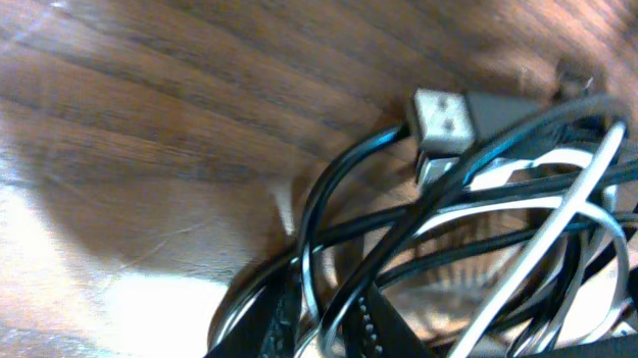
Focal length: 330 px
The image puts pixel (530, 29) at a depth of 7.9 cm.
Seen from the camera, of the silver USB plug @ (446, 116) and pixel (607, 246) the further one is pixel (607, 246).
Pixel (557, 287) and the silver USB plug @ (446, 116) sit about 11.0 cm from each other.
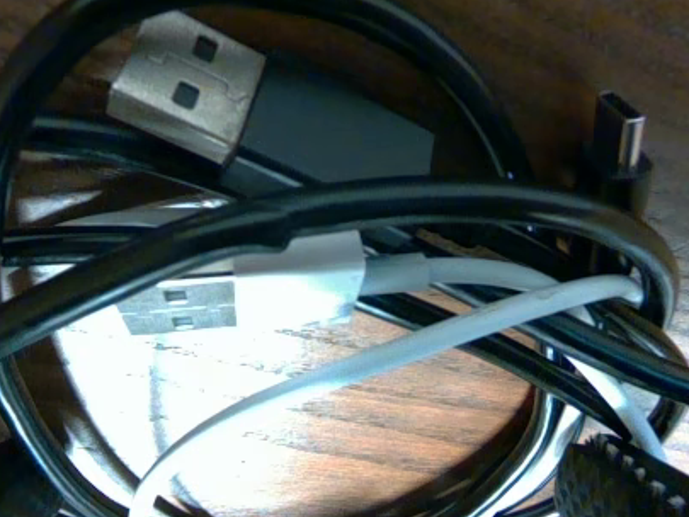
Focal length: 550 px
The image puts pixel (118, 330) at a depth of 8.3 cm.
Seen from the camera, of pixel (41, 392) and the black USB plug @ (223, 102) the further one is pixel (41, 392).
Pixel (444, 41) and the black USB plug @ (223, 102) sit about 2.7 cm from each other.
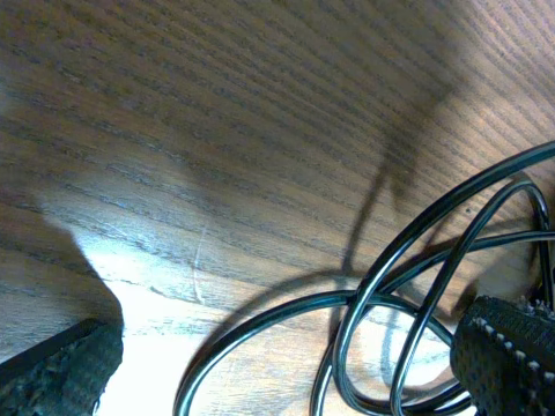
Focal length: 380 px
The image puts pixel (39, 29) at a depth of 6.9 cm.
Seen from the camera, of pixel (285, 224) and pixel (113, 42) the further one is pixel (285, 224).
Pixel (378, 19) and pixel (552, 292) sit about 15.9 cm from each other.
